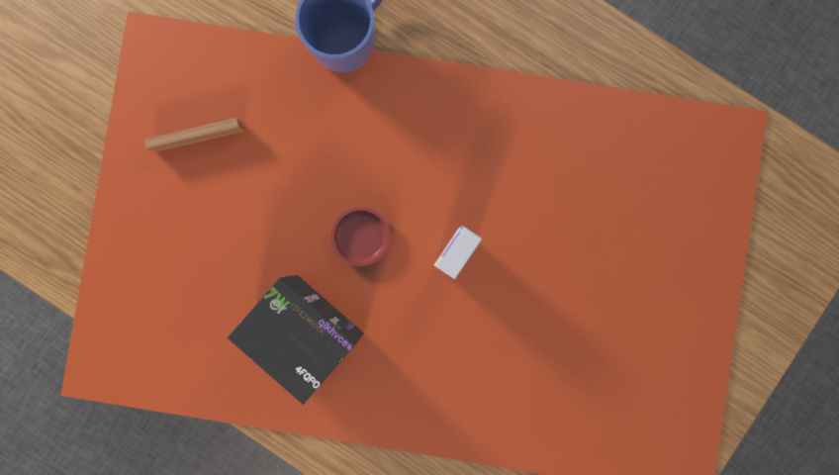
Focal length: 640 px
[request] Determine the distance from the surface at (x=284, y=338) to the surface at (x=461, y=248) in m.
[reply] 0.186
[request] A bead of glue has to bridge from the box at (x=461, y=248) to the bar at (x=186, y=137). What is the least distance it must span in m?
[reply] 0.249
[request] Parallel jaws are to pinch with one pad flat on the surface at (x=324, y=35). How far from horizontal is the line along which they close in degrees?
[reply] 90
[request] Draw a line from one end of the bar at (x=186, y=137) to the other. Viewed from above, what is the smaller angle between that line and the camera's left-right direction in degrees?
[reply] 13
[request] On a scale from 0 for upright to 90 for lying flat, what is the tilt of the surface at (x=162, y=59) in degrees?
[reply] 90
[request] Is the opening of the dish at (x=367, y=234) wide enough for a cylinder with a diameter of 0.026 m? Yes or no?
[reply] yes
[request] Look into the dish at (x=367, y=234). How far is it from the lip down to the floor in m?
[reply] 0.009
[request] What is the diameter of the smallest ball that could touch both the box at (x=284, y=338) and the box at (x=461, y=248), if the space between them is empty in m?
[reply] 0.104
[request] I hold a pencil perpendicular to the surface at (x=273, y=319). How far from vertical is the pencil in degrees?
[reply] 0
